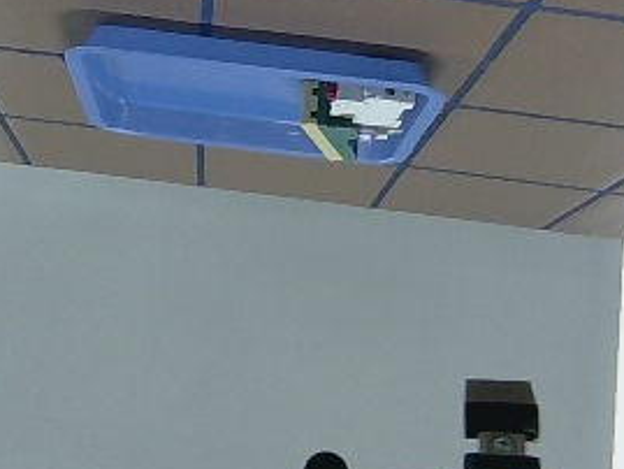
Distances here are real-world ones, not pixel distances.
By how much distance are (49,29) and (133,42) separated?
0.284ft

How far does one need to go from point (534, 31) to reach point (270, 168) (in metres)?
0.54

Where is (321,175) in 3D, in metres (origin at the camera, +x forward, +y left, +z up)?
(1.355, -0.011, 0.074)

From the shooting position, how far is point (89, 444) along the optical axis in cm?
252.6

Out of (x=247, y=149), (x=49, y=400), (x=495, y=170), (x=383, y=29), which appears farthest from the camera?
(x=49, y=400)

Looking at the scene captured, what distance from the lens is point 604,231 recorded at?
1504mm

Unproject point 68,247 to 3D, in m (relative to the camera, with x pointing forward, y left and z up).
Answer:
(2.598, 0.595, -0.031)

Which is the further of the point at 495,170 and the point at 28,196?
the point at 28,196

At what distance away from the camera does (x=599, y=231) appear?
1.51 metres

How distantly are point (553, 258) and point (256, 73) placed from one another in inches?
71.37

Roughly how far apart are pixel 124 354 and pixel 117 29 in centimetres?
174.3

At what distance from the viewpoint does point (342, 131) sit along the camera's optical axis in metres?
1.02

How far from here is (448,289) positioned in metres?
2.65

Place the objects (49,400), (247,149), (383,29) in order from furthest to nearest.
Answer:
1. (49,400)
2. (247,149)
3. (383,29)

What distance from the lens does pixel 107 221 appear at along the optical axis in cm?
261.7

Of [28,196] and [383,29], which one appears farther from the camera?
[28,196]

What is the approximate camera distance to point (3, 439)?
2.51 m

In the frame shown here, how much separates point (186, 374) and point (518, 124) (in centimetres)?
162.9

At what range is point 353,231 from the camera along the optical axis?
265.9 cm

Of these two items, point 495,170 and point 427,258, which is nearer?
point 495,170

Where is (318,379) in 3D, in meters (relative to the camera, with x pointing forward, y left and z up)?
(2.592, -0.015, -0.346)

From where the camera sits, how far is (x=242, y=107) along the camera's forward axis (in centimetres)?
111.1

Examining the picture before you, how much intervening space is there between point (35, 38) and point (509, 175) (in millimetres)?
577
